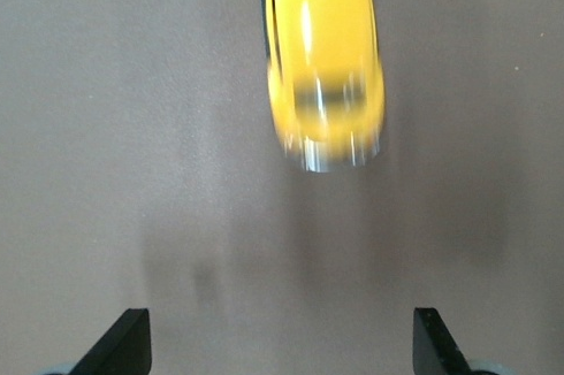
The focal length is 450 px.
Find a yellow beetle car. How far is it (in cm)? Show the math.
Pixel: (318, 27)
Endpoints: (264, 27), (375, 18)
Size in the image = √((375 − 264)² + (27 − 18)²) = 111 px
Actual size ≈ 3.6 cm
Depth = focal length × actual size ÷ size in the image = 450 × 3.6 ÷ 111 = 14.6 cm
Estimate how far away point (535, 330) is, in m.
0.198
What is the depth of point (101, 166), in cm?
18.3
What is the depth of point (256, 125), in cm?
18.2
